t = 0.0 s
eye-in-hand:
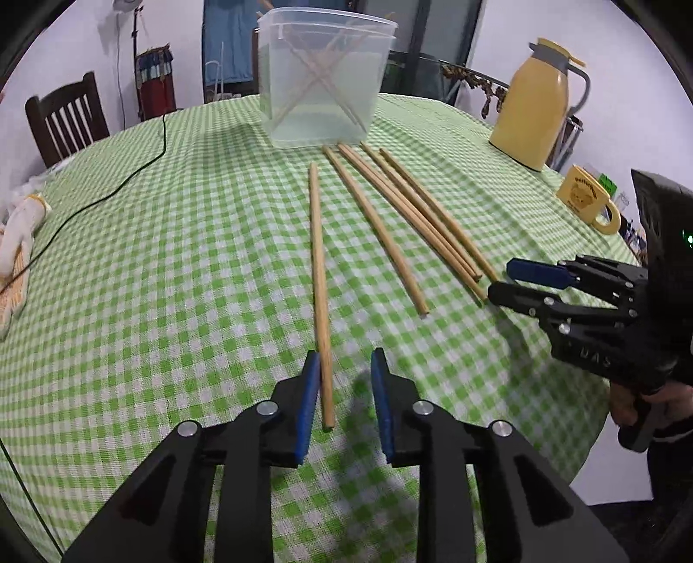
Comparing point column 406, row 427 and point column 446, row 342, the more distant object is point column 446, row 342.
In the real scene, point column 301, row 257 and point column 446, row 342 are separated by 10.5 cm, point to point.
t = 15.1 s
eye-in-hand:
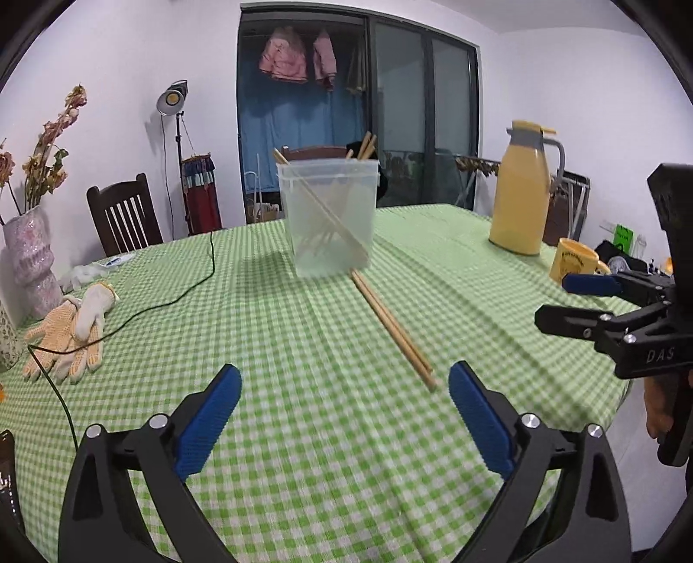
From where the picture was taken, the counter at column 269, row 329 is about 30.3 cm away.
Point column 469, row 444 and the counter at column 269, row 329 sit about 24.3 cm from each other.
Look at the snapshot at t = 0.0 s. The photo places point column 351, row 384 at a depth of 12.5 cm.
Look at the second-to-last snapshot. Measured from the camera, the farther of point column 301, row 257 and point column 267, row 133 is point column 267, row 133.
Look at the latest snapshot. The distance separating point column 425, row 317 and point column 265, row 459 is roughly 24.2 cm.
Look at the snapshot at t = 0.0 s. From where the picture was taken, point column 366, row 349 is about 13.7 cm away.
